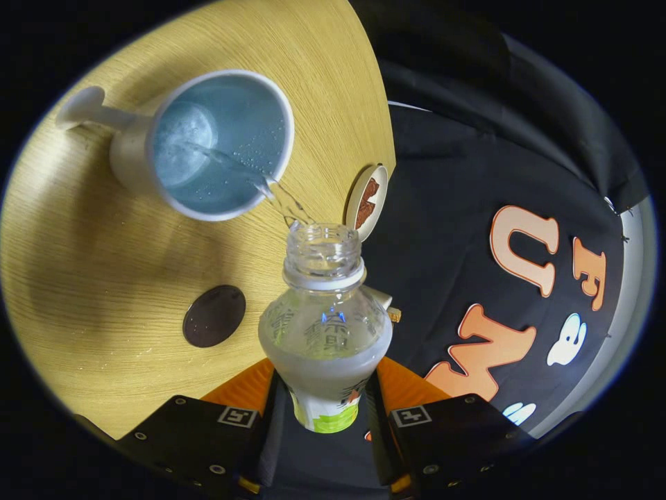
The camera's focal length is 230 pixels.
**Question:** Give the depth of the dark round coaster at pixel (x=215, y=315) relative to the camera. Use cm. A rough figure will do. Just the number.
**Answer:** 26

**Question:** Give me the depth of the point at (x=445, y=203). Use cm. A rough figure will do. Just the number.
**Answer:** 66

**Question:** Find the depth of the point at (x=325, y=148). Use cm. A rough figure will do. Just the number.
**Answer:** 35

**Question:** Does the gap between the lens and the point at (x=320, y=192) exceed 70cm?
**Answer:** no

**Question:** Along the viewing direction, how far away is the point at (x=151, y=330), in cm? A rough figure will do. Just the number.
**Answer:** 17

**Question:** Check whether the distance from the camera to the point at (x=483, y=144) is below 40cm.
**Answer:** no

